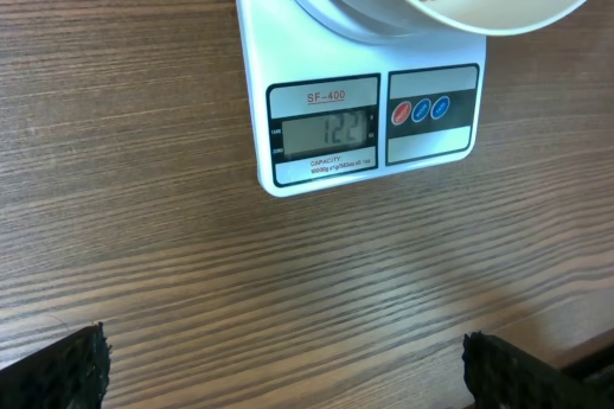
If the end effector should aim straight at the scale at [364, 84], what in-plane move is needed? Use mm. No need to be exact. Right by 39 mm / up by 42 mm.
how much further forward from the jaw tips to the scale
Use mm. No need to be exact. 152 mm.
